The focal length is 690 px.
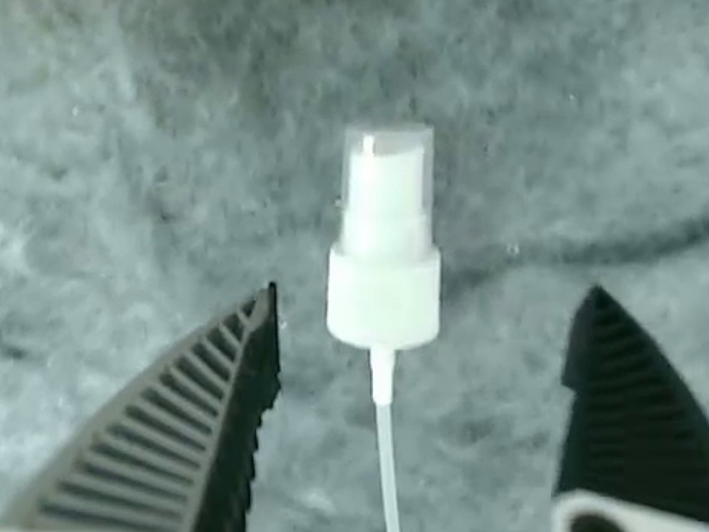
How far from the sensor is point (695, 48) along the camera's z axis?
0.14 metres

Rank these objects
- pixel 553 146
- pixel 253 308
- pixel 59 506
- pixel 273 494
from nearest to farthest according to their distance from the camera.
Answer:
pixel 59 506
pixel 253 308
pixel 553 146
pixel 273 494

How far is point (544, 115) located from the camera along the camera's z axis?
5.83 inches

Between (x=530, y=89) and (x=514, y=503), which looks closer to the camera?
(x=530, y=89)

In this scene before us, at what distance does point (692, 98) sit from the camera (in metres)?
0.15

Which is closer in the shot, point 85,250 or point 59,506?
point 59,506

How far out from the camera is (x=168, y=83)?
0.479 feet

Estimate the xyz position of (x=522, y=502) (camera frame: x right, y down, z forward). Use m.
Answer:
(0.043, 0.060, 0.180)

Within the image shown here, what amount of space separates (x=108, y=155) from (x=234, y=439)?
0.259ft

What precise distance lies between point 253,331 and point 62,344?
7.1 cm

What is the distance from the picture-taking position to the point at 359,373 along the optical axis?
168 mm

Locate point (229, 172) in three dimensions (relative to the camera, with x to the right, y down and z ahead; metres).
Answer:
(-0.028, -0.021, 0.152)

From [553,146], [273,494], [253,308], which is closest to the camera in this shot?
[253,308]

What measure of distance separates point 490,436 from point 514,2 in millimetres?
102

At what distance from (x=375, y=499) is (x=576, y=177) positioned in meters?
0.10

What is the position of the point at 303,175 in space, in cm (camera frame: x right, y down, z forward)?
(-1.1, -2.0, 15.2)

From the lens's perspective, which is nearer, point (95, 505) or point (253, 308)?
point (95, 505)

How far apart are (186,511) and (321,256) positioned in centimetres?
8.2

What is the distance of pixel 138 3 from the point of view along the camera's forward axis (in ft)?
0.46

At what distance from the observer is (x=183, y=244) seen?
0.518 feet

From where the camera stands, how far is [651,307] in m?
0.16

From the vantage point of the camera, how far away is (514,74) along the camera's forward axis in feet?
0.48

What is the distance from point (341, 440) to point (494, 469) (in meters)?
0.04
